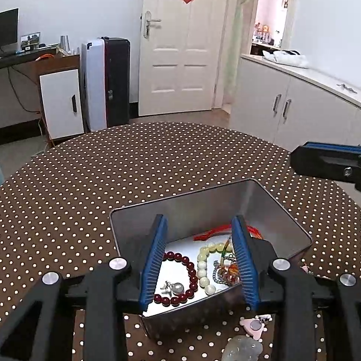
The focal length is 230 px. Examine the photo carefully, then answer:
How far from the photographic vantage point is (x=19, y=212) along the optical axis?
0.801 feet

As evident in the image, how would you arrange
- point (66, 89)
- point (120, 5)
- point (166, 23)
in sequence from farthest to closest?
point (166, 23), point (120, 5), point (66, 89)

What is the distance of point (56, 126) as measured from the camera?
4.524 feet

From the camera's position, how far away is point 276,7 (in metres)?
3.234

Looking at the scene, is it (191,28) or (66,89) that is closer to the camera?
(66,89)

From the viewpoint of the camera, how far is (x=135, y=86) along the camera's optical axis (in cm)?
205.8

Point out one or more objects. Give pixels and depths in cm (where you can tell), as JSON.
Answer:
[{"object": "jade pendant", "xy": [241, 358], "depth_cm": 13.6}, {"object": "orange pendant", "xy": [231, 271]}, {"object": "brown polka-dot table", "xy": [69, 202], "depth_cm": 27.2}, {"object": "pale green bead bracelet", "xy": [203, 272]}, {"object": "open metal tin", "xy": [277, 210], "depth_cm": 19.7}]

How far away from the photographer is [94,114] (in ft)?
5.244

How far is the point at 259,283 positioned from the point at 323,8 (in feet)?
5.559

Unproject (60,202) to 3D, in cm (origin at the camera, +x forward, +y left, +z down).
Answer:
(27.0, 15.7, 3.1)

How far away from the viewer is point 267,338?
153 mm

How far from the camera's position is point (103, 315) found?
0.180ft

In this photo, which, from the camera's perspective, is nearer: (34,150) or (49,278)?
(49,278)

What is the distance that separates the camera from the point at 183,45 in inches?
74.17

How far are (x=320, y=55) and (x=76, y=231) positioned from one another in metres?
1.614

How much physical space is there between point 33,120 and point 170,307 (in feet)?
7.277

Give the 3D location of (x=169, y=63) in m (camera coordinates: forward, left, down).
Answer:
(1.952, 0.125, -1.101)

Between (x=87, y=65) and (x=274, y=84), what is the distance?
1219mm
